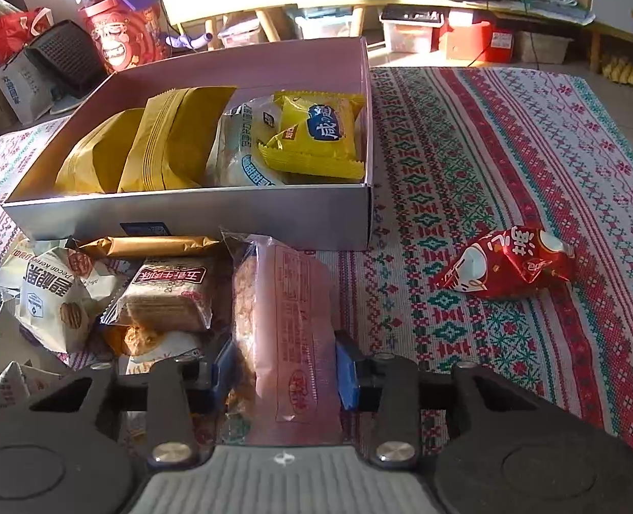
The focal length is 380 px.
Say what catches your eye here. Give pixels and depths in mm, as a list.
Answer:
- patterned cloth (514, 152): 237 mm

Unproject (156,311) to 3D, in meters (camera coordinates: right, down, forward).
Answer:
(-0.070, 0.024, 0.155)

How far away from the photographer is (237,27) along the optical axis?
3.204 feet

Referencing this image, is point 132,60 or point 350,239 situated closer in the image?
point 350,239

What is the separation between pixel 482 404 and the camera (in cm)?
6.9

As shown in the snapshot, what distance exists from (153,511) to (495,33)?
3.989 feet

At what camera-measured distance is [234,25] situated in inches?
38.65

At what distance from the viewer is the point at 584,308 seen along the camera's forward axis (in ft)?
0.526

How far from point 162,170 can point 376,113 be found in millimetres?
167

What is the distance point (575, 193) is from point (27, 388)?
1.011ft

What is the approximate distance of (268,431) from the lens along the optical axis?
0.105 m

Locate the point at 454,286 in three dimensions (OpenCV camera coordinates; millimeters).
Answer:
(66, 14, 173)

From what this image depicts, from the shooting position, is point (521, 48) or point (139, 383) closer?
point (139, 383)

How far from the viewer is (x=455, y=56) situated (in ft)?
3.137

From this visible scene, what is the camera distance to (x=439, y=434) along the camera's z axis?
0.133 m

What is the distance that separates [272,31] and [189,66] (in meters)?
0.842

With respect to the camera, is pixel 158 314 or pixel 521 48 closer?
pixel 158 314

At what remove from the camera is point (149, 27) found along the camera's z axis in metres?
1.003
